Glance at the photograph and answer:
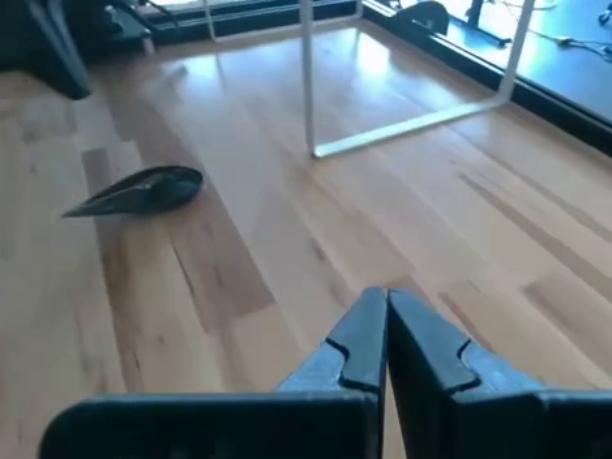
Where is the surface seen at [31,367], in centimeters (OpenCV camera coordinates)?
(-14.3, 7.2, 23.5)

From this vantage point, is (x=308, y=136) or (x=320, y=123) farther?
(x=320, y=123)

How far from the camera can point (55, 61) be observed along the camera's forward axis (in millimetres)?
275

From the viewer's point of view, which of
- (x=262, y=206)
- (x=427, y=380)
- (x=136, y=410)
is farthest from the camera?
(x=262, y=206)

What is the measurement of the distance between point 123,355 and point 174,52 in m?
0.44

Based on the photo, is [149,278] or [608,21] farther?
[608,21]

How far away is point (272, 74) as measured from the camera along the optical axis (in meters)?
0.50

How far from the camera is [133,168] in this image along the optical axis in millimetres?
367

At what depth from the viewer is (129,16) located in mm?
561

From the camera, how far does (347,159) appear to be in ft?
1.20

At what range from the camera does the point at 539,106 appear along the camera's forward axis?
402mm

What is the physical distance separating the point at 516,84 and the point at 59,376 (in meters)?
0.46

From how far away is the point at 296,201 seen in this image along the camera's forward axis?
0.33 m

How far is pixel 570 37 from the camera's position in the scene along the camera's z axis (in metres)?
2.87

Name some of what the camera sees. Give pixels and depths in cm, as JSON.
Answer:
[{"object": "black teardrop mini plate", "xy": [137, 192], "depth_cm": 31.2}]

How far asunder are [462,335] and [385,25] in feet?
2.03

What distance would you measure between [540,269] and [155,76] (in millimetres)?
452

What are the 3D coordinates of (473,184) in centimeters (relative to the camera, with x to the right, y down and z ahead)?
(13.5, -3.6, 33.0)
